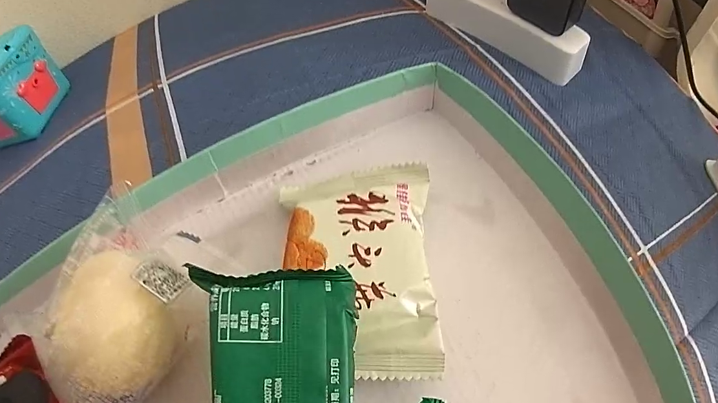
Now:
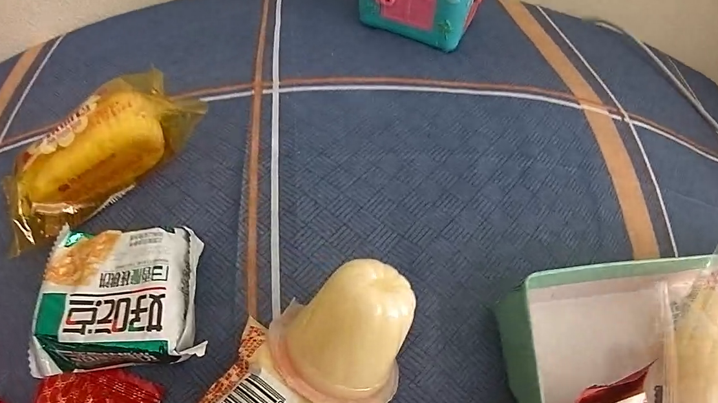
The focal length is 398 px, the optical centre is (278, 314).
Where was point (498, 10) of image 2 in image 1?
[104, 53]
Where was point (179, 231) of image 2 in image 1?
out of view
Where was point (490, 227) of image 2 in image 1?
[2, 281]
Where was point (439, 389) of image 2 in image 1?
out of view
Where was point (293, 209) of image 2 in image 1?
out of view
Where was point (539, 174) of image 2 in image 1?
[42, 214]
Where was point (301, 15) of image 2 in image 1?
out of view
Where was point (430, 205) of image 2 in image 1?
out of view
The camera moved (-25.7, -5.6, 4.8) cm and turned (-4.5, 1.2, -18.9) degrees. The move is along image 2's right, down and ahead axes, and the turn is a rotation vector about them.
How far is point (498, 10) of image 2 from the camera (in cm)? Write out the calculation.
Same point in image 1: (104, 53)
Lens distortion: too large to triangulate
Depth by eye: about 21.6 cm
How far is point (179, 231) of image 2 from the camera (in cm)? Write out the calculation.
Same point in image 1: out of view, so can't triangulate
Depth by eye: about 15.3 cm
